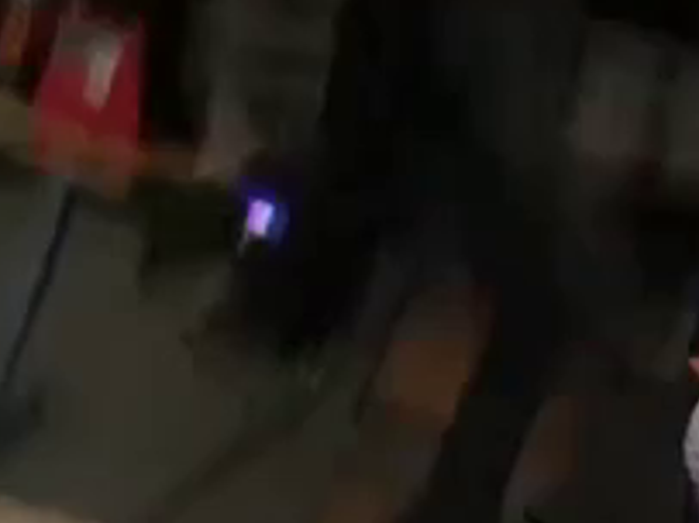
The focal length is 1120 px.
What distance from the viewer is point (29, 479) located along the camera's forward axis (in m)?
2.511

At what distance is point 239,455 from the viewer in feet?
9.376

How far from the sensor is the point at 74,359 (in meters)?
3.058

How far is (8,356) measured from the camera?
265.9 centimetres

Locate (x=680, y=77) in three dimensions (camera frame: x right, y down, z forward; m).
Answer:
(0.051, -0.029, 0.169)

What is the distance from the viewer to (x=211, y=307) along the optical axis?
3604 mm

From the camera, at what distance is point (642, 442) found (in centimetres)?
8.7

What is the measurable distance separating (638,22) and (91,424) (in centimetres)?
272.0

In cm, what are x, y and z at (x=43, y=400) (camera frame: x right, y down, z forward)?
(-67.3, 32.1, 282.5)

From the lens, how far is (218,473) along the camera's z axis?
108.58 inches

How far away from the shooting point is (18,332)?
104.58 inches

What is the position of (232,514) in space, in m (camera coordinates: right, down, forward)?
(-0.238, 0.555, 2.591)

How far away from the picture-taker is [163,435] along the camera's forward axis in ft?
9.321
